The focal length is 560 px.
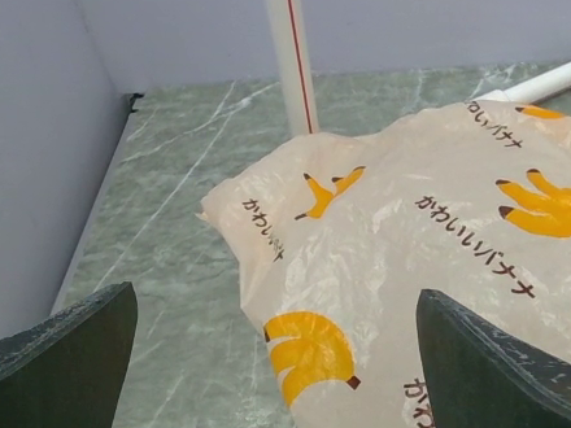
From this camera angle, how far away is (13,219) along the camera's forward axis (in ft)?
1.689

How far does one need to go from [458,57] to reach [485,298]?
47.1 centimetres

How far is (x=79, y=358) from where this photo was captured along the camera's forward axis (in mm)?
112

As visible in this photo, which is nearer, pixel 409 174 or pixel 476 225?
pixel 476 225

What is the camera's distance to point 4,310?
49.5cm

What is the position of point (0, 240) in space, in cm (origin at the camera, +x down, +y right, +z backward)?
(2.4, -25.0, -49.5)

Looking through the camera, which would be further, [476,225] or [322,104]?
[322,104]

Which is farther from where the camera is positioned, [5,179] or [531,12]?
[531,12]

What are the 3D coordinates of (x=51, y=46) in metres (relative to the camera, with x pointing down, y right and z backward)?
(-0.173, -0.242, -0.588)

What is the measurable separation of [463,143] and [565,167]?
0.211 ft

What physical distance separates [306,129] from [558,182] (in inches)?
8.77

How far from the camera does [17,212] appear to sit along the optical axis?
1.709 feet

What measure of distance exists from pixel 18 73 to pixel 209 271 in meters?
0.258

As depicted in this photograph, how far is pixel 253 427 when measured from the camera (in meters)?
0.417

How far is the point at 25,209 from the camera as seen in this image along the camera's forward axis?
532mm

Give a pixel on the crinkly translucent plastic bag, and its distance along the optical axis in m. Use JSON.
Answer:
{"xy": [528, 256], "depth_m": 0.256}

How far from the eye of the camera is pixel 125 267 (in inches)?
21.09

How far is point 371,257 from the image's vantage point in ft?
0.969
